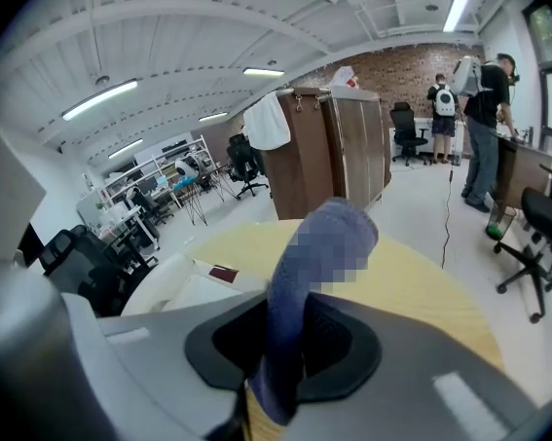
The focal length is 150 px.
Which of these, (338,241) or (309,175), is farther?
(309,175)

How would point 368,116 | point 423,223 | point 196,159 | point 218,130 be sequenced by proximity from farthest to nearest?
1. point 218,130
2. point 196,159
3. point 423,223
4. point 368,116

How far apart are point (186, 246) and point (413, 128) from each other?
4307 mm

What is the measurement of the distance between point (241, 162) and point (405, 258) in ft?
8.870

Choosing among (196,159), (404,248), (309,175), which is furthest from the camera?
(196,159)

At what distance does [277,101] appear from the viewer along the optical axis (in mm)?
487

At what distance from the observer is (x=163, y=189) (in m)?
3.930

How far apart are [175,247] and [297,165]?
2271 mm

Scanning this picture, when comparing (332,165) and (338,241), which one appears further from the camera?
(332,165)

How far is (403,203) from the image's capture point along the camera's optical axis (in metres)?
1.222

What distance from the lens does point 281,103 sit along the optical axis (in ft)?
1.642

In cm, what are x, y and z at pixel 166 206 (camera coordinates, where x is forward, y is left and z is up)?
(411.6, 347.1, 42.1)

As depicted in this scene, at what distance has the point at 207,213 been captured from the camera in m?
2.771

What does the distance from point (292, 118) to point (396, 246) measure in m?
0.597

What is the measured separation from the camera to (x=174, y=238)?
2.354m

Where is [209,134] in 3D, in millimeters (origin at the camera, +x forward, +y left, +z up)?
(4563, 2386, 3013)

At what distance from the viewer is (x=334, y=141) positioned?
27.50 inches

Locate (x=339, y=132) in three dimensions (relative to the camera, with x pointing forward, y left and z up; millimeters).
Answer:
(668, -331, 470)

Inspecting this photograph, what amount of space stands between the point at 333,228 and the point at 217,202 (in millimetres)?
3399

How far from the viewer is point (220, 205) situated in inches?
114.05

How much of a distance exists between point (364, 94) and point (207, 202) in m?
3.602

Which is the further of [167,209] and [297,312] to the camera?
[167,209]

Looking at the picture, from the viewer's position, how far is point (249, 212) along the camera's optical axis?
7.329 ft
